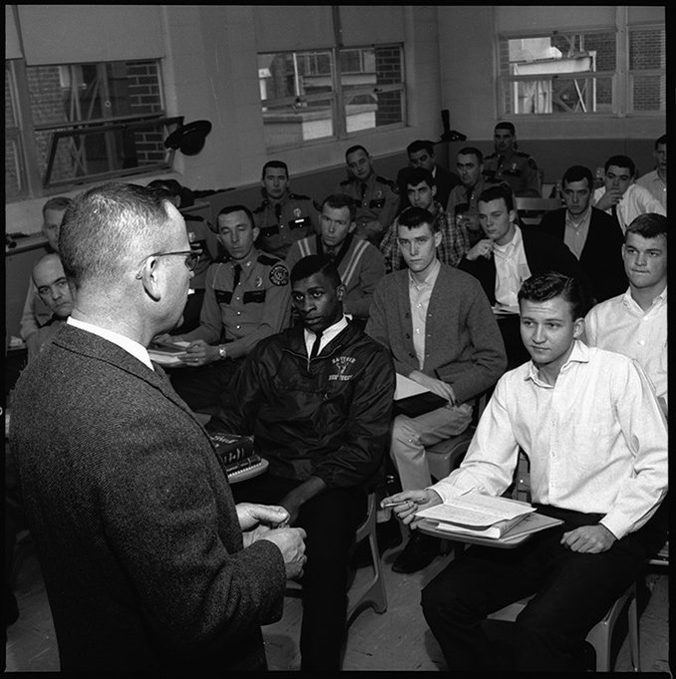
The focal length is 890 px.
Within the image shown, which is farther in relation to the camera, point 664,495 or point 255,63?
point 255,63

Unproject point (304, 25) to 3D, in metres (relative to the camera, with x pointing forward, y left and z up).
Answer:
(9.66, 0.36, 3.42)

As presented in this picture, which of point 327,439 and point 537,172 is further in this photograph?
point 537,172

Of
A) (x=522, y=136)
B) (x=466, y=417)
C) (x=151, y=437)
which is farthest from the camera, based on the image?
(x=522, y=136)

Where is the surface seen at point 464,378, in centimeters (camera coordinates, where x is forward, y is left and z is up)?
(392, -56, -17)

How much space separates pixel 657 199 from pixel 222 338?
11.0 ft

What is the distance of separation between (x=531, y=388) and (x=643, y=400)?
36 cm

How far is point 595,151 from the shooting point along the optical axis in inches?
418

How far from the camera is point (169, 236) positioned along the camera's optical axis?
1.61 meters

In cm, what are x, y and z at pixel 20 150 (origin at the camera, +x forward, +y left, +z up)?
(683, 245, 146)

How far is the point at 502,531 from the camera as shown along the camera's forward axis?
2447mm

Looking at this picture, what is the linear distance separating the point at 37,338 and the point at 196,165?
171 inches

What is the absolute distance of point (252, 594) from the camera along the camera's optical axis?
5.31 feet

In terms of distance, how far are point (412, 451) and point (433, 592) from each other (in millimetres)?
1129

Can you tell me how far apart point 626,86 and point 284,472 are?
8626mm

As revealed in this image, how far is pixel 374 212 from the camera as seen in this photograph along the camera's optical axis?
8.11 meters

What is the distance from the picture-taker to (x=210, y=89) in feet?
27.6

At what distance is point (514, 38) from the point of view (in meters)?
11.2

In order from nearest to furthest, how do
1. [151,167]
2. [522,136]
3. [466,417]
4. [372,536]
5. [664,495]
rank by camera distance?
[664,495] → [372,536] → [466,417] → [151,167] → [522,136]

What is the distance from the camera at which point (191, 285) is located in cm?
587

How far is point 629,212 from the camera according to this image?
6.24 meters

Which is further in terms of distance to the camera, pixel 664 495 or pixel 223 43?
pixel 223 43

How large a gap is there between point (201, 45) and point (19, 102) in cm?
210
